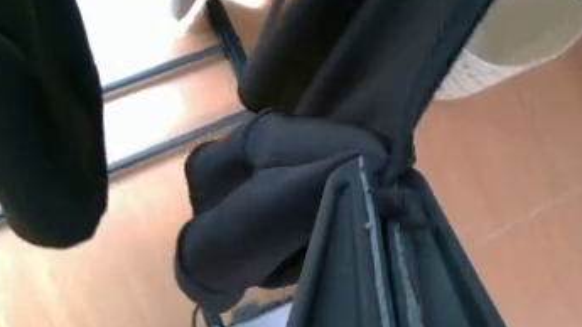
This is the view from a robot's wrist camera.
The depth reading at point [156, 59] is 1.26 m.
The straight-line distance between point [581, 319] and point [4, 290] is 1.33 m.
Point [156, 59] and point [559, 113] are 1.06 m apart.
